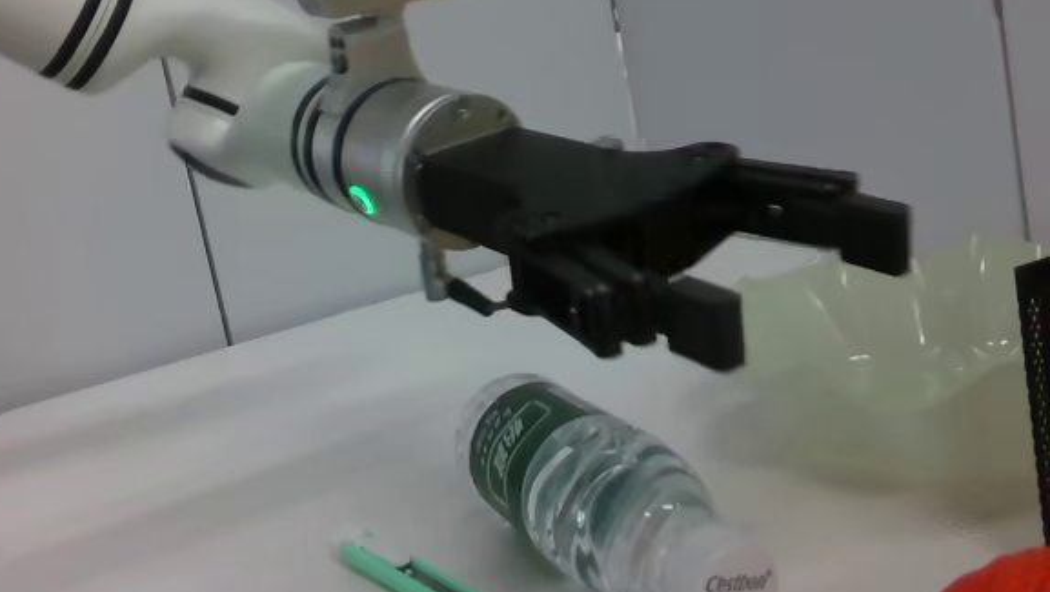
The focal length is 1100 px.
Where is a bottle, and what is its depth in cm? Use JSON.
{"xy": [614, 498], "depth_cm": 38.7}
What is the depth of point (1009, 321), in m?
0.56
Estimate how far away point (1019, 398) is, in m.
0.41
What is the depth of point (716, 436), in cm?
53.7
